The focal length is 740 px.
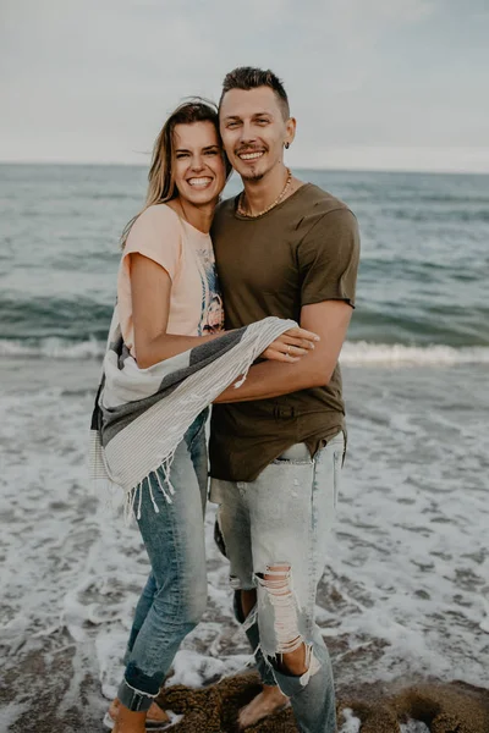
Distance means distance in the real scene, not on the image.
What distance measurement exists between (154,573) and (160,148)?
5.09 ft

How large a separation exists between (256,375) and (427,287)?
46.9 feet

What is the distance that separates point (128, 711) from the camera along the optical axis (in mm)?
2703

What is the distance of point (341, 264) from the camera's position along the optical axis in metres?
2.39

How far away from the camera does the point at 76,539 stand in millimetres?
4676

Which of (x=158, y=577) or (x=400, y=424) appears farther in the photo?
(x=400, y=424)

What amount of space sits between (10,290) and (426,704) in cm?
1344

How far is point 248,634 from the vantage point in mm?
3002

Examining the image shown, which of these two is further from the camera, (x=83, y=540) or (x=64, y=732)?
(x=83, y=540)

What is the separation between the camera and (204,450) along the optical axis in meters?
2.74

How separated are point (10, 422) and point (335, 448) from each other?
191 inches

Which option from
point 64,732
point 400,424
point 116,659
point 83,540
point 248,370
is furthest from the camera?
point 400,424

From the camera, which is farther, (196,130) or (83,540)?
(83,540)

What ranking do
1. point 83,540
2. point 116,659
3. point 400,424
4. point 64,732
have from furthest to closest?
1. point 400,424
2. point 83,540
3. point 116,659
4. point 64,732

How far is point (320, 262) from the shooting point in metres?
2.41

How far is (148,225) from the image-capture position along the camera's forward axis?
2502mm

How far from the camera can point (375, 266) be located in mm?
18312

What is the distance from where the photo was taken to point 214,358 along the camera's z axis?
232cm

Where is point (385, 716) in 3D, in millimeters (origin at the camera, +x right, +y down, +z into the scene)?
(576, 1429, 3018)

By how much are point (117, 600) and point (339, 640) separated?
3.96 ft

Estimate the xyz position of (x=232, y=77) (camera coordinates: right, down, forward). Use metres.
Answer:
(-0.04, -1.06, 2.71)

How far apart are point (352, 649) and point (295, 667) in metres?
1.12

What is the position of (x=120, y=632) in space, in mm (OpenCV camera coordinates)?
(-624, 1337, 3719)
